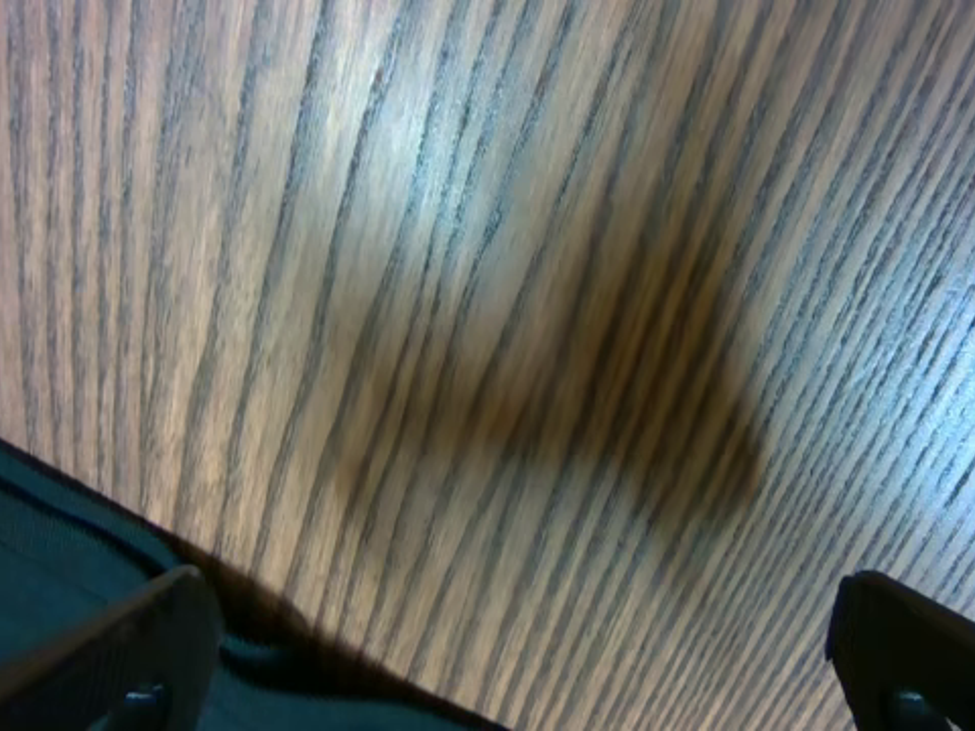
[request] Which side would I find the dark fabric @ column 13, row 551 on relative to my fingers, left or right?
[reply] Left
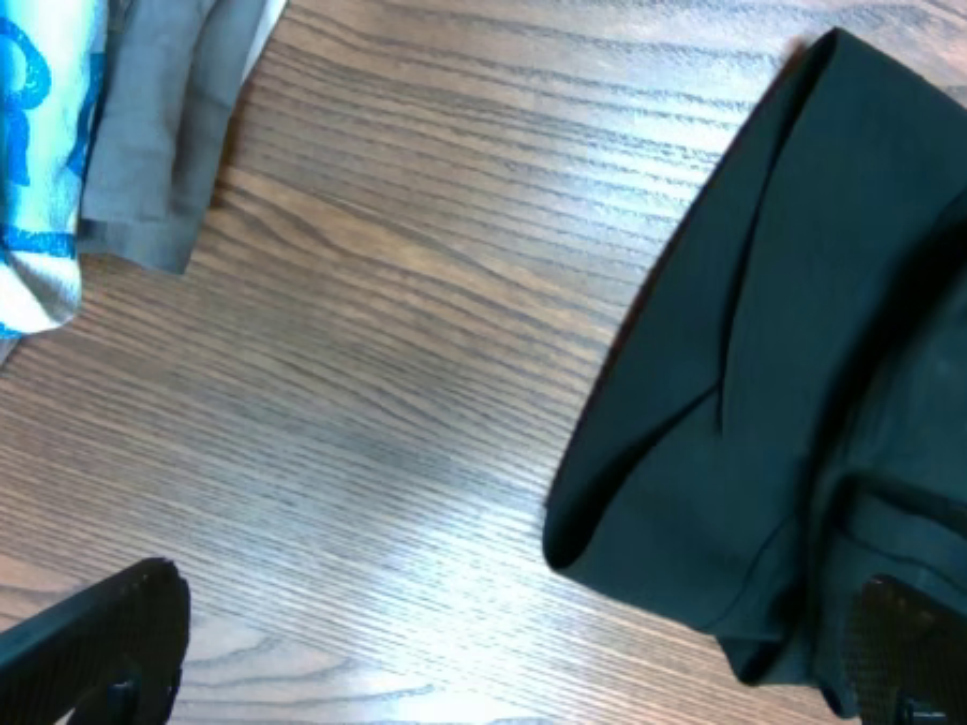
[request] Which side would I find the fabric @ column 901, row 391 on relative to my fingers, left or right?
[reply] Right
